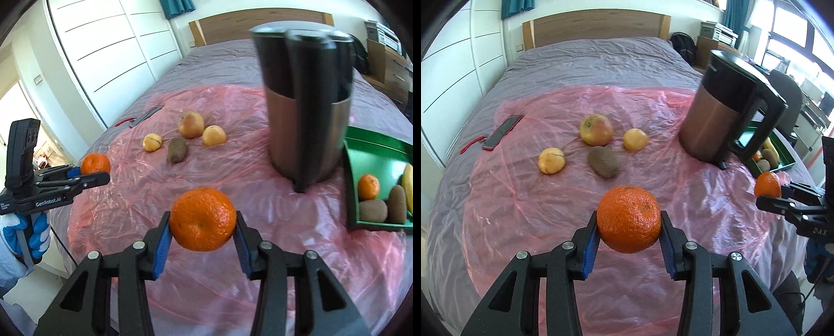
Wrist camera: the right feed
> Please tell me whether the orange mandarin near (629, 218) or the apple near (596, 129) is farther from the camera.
the apple
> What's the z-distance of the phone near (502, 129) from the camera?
36.9 cm
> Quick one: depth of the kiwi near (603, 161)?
27.7 cm
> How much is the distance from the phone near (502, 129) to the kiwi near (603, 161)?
38.4 cm
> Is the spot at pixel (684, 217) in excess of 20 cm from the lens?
yes
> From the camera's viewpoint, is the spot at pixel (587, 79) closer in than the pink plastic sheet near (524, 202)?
no
